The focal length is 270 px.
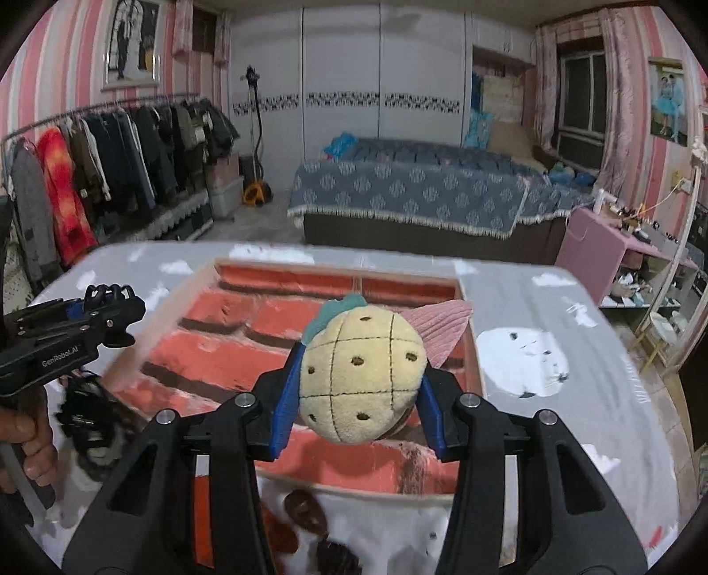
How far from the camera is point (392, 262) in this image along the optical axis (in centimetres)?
39.6

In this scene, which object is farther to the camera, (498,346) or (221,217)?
(221,217)

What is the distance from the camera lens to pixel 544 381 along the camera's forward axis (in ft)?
0.668

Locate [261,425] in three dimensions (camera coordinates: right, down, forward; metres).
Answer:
(-0.026, 0.040, 0.066)

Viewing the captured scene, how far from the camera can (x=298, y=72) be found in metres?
2.544

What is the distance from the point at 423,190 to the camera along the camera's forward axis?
4.350 feet

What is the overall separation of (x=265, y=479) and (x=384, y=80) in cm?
348.1

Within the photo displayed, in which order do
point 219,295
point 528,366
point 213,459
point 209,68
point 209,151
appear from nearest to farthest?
point 213,459 < point 528,366 < point 219,295 < point 209,151 < point 209,68

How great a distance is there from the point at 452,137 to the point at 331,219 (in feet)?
7.849

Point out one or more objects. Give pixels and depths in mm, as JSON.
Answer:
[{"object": "plush pineapple hair clip", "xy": [361, 376], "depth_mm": 96}]

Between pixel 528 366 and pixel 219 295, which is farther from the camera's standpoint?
pixel 219 295

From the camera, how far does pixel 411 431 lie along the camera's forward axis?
183 millimetres

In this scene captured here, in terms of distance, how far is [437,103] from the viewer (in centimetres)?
262.9

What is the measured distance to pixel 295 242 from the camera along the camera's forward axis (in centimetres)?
214.5

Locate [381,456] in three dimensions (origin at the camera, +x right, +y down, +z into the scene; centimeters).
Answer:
(2.0, 12.6, 16.7)

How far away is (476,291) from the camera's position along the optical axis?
1.073 feet

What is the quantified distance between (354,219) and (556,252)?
4.342 feet

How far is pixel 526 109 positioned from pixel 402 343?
12.829 ft
